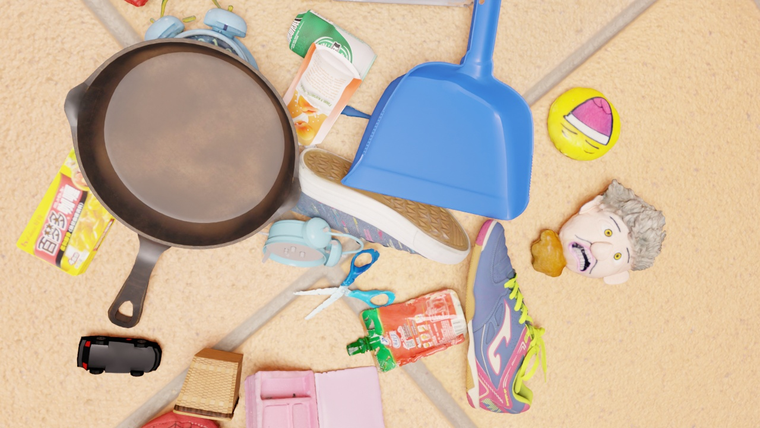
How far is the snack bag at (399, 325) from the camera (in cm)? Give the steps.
Opposite edges: (346, 349), (465, 318)
Real span ~ 15.5 cm
Apparent span = sqrt((465 - 346)**2 + (349 - 318)**2) = 123 px
Focal length ~ 540 px
Depth = focal length * real span / apparent span = 540 * 15.5 / 123 = 68.0 cm
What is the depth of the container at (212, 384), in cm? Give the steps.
Opposite edges: (215, 349), (203, 418)
Real span ~ 8.1 cm
Apparent span = sqrt((215 - 203)**2 + (418 - 349)**2) = 70 px
Depth = focal length * real span / apparent span = 540 * 8.1 / 70 = 62.5 cm
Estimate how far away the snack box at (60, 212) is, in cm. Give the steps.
Opposite edges: (74, 150), (17, 247)
Real span ~ 12.9 cm
Apparent span = sqrt((74 - 17)**2 + (247 - 150)**2) = 113 px
Depth = focal length * real span / apparent span = 540 * 12.9 / 113 = 61.6 cm
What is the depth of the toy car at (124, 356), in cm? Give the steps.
Opposite edges: (77, 353), (160, 359)
Real span ~ 9.9 cm
Apparent span = sqrt((160 - 77)**2 + (359 - 353)**2) = 83 px
Depth = focal length * real span / apparent span = 540 * 9.9 / 83 = 64.4 cm
